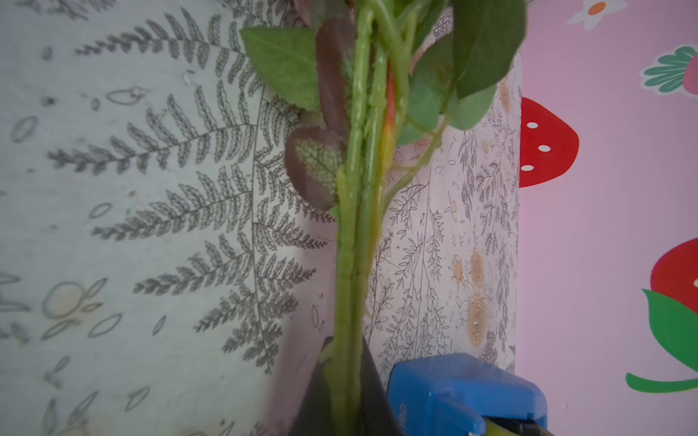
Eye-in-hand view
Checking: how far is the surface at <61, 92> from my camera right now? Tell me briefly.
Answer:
Close to 7 cm.
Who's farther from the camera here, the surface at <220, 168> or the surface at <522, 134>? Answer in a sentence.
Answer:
The more distant is the surface at <522, 134>.
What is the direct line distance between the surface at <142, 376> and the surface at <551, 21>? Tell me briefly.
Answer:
About 63 cm.
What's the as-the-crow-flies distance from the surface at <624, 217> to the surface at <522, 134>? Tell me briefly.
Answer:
Looks like 17 cm.
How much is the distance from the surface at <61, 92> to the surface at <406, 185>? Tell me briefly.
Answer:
Around 15 cm.
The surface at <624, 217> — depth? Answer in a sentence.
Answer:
The surface at <624, 217> sits about 28 cm away.
